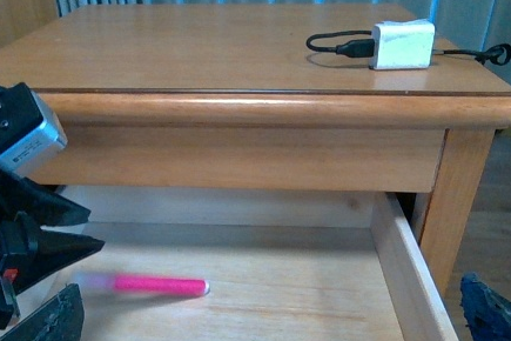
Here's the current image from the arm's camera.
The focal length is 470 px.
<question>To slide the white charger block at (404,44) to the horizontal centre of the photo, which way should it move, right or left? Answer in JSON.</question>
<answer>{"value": "left"}</answer>
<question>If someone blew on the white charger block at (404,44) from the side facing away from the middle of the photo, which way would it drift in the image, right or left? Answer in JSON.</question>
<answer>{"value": "left"}</answer>
